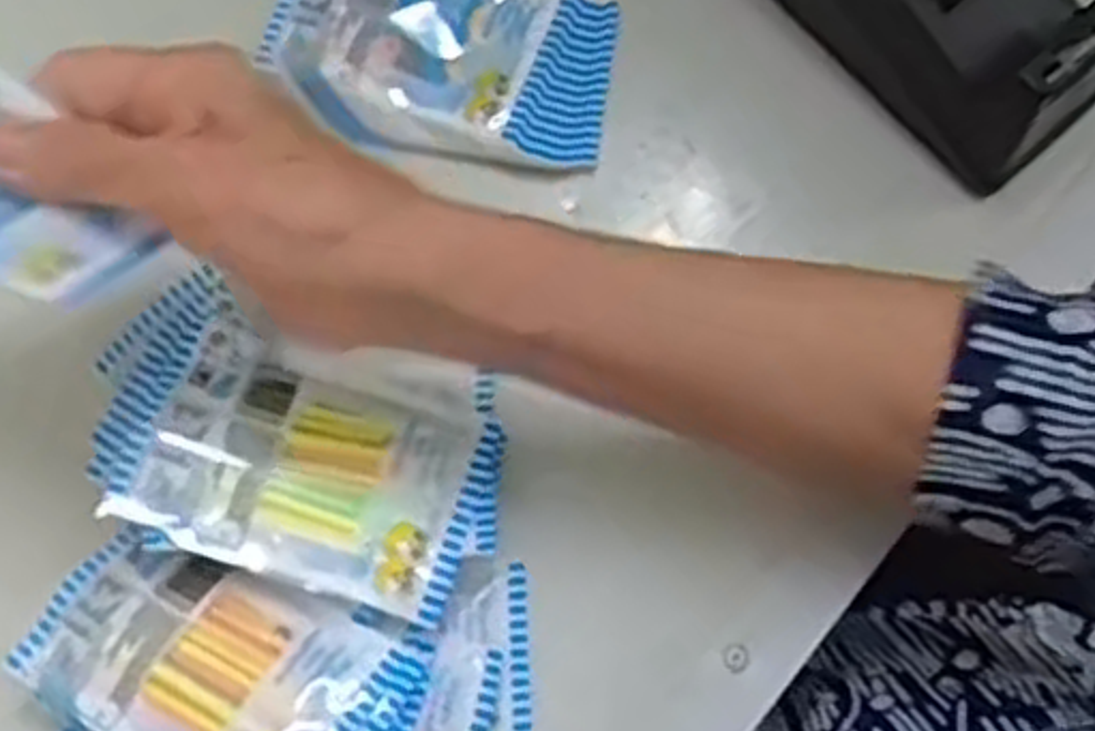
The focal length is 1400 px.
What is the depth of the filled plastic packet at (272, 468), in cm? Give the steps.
Edge pixels: (99, 365), (495, 521)
Real size ≈ 13.0 cm
Size in pixels = √((495 - 99)² + (521 - 365)²) = 426 px
Distance = focal length · real size / size in pixels = 1400 · 13.0 / 426 = 42.7 cm
